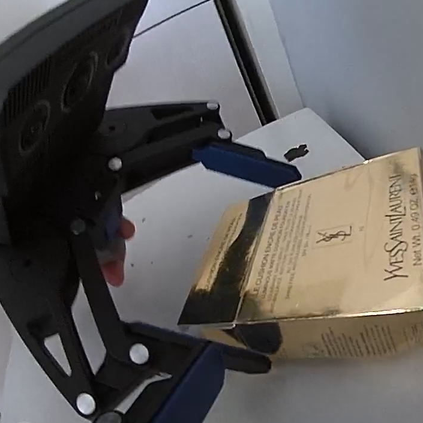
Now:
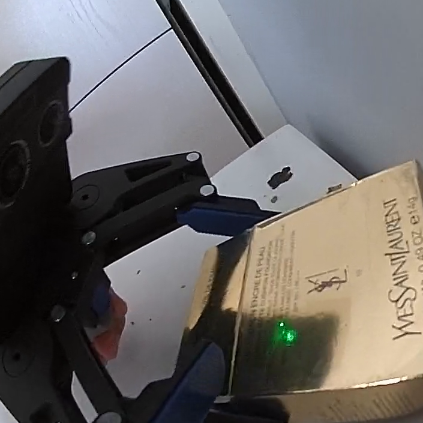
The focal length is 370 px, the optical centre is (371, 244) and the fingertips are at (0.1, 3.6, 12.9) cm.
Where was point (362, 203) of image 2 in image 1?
[370, 178]
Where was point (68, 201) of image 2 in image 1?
[96, 130]
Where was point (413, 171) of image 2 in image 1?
[416, 156]
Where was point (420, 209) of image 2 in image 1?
[419, 188]
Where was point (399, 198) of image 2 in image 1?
[402, 175]
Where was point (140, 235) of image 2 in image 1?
[158, 168]
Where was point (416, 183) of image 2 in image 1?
[418, 167]
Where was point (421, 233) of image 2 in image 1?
[418, 206]
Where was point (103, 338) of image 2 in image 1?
[111, 266]
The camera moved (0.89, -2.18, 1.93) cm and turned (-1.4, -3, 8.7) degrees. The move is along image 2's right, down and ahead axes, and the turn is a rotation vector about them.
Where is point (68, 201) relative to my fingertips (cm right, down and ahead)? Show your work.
In image 1: (96, 130)
Lens distortion: too large to triangulate
Depth ≈ 12.6 cm
Right of the camera ≈ -14.0 cm
Down from the camera ≈ -2.0 cm
Offset = (right, down, depth) − fingertips = (-14.0, -2.0, 12.6) − (0.1, 3.6, 12.9) = (-14.1, -5.6, -0.3) cm
Between the fingers? no
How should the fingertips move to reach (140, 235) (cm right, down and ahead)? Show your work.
In image 1: (158, 168)
Lens distortion: too large to triangulate
Depth ≈ 13.9 cm
Right of the camera ≈ -10.1 cm
Down from the camera ≈ -0.4 cm
Offset = (right, down, depth) − fingertips = (-10.1, -0.4, 13.9) − (0.1, 3.6, 12.9) = (-10.2, -4.0, 1.0) cm
Between the fingers? no
